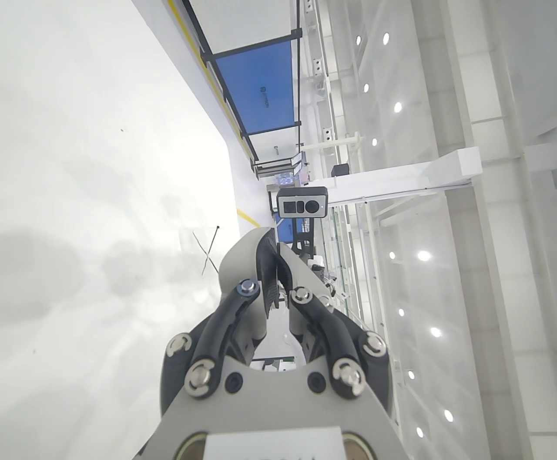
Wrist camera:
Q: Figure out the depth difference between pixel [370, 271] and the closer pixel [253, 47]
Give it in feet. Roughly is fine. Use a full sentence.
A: The additional distance from the camera to pixel [370, 271], beyond pixel [253, 47], is 9 feet.
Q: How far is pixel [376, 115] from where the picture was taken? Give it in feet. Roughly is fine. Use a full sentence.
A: Looking through the camera, pixel [376, 115] is about 12 feet away.
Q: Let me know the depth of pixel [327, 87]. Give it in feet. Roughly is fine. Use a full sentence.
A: The z-distance from the camera to pixel [327, 87] is 13 feet.
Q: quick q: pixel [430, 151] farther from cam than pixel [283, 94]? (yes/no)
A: yes
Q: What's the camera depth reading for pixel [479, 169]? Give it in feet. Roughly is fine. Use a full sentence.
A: The distance between the lens and pixel [479, 169] is 7 feet.
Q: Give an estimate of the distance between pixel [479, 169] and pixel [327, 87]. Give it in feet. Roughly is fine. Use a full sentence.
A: A string stretched from pixel [479, 169] to pixel [327, 87] would measure 11 feet.
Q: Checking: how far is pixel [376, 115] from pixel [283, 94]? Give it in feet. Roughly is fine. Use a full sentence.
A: The segment joining pixel [376, 115] and pixel [283, 94] has a length of 8 feet.
